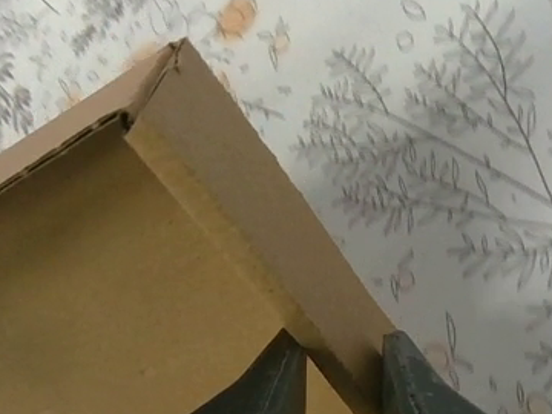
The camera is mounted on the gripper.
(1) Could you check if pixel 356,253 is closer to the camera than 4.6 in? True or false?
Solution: False
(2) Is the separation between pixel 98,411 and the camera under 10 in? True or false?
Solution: True
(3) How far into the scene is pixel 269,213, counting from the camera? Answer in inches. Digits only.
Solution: 5.2
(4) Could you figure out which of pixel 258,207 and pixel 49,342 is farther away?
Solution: pixel 49,342
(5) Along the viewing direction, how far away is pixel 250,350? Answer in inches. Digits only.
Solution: 6.7
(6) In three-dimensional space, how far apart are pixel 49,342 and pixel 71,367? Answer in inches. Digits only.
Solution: 0.4
